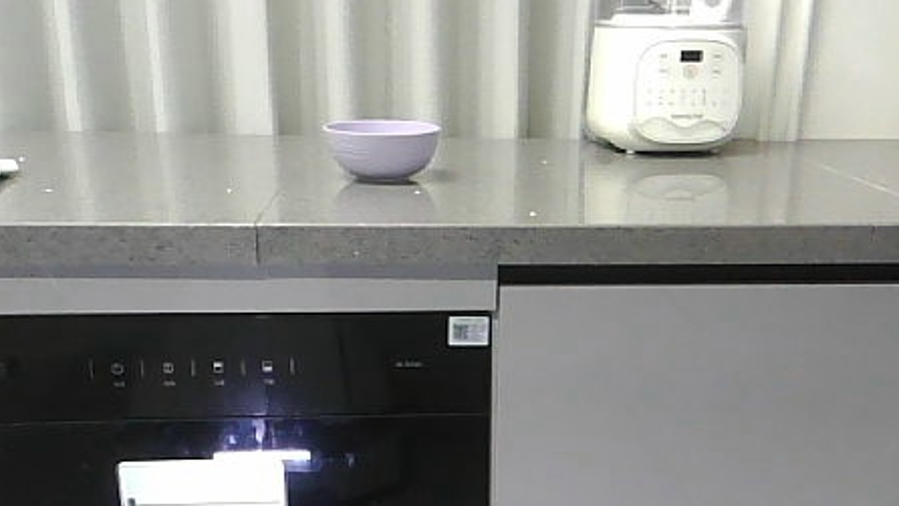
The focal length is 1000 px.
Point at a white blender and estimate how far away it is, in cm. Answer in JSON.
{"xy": [668, 41], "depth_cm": 131.5}
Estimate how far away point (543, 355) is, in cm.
101.0
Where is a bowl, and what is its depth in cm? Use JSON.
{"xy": [373, 148], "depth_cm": 110.1}
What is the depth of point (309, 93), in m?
1.534
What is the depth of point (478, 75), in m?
1.548
